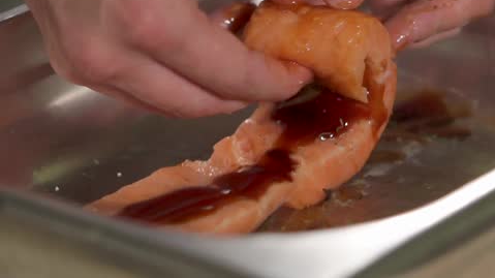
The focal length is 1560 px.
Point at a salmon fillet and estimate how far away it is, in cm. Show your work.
Position in the image: (265, 132)
Edge pixels: (159, 225), (387, 33)
Apparent size = √((387 - 159)² + (225 - 33)²) = 298 px
True size ≈ 12.5 cm
Distance = focal length × true size / apparent size = 1560 × 12.5 / 298 = 65.4 cm
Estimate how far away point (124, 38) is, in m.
0.58
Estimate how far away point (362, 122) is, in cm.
67.2
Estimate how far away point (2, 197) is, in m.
0.53
